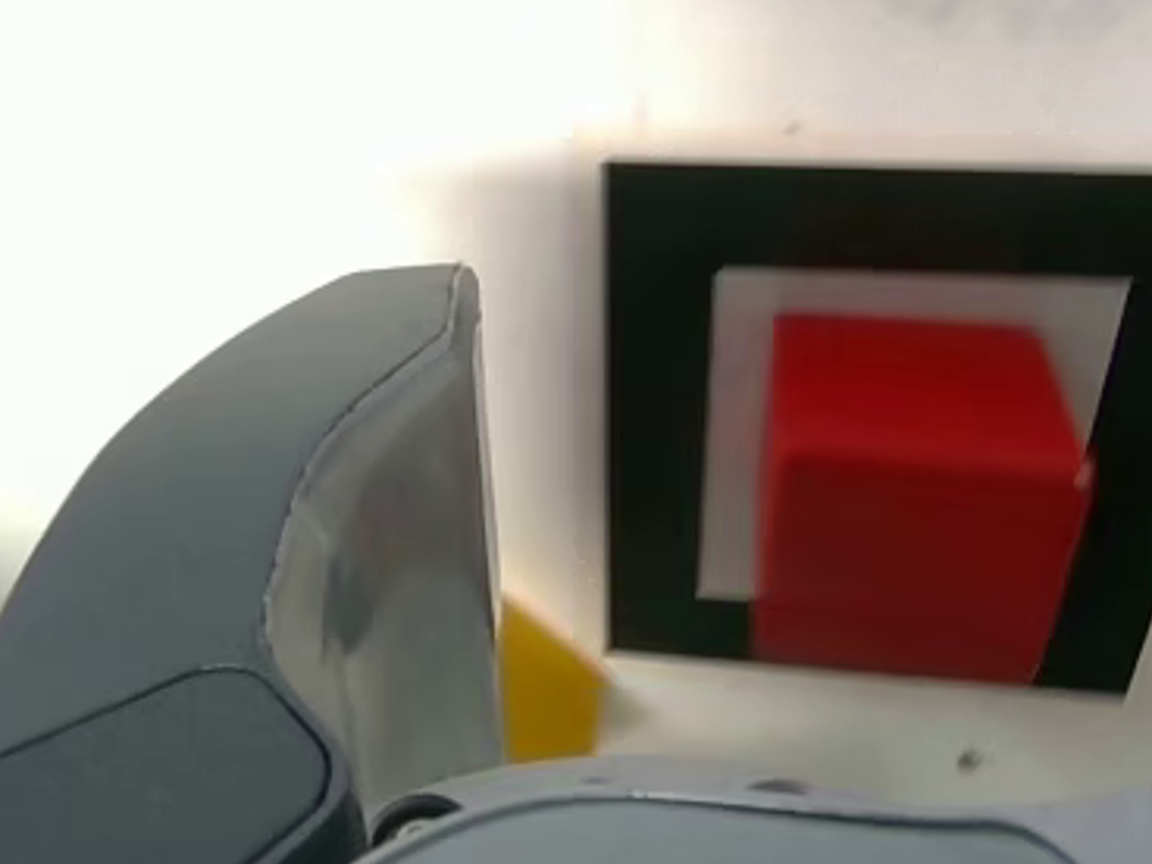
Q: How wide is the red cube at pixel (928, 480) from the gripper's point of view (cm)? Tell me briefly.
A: I'd say 4.2cm.
